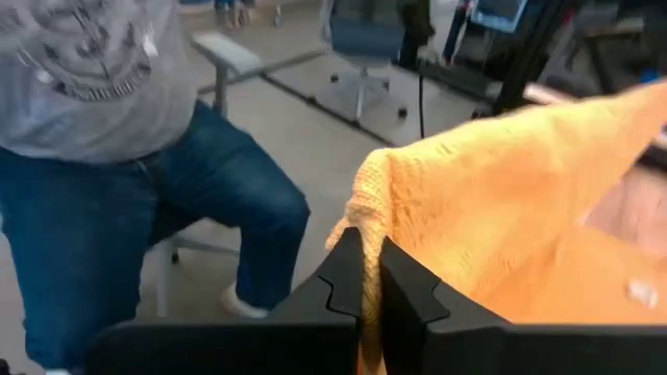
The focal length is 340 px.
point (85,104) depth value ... 22.2 inches
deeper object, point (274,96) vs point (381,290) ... point (274,96)
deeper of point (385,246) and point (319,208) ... point (319,208)
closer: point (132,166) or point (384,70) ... point (132,166)
